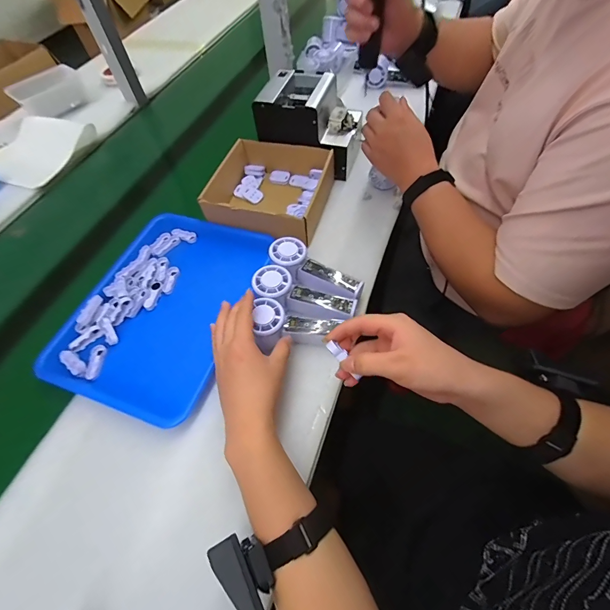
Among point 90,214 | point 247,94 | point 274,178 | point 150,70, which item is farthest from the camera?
point 150,70

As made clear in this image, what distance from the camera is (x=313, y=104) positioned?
0.578 m

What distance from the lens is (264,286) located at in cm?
47.5

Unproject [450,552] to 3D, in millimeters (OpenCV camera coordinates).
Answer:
(213, 364, 488)

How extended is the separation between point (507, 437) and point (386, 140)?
0.429 metres

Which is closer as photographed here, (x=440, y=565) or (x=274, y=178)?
(x=440, y=565)

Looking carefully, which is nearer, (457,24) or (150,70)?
(457,24)

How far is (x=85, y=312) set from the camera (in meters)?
0.506

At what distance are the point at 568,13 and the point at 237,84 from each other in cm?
83.4

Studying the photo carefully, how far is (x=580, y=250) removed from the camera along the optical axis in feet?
1.104

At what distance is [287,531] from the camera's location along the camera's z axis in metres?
0.304

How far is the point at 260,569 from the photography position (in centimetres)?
28.7

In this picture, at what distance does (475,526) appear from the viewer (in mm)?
493

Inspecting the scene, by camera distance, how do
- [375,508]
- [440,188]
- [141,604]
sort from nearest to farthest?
[141,604] < [440,188] < [375,508]

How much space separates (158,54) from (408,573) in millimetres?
1567

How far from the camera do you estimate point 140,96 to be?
89.8 centimetres

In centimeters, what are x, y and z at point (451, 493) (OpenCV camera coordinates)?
(23.1, 29.7, 52.3)

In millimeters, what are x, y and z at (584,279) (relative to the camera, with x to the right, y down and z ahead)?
(303, -27, 358)

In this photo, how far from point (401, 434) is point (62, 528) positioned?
1.606 ft

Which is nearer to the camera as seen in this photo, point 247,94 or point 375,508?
point 375,508

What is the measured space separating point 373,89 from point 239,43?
54.8cm

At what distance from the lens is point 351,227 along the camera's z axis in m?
0.620

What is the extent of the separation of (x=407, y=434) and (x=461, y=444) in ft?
0.280
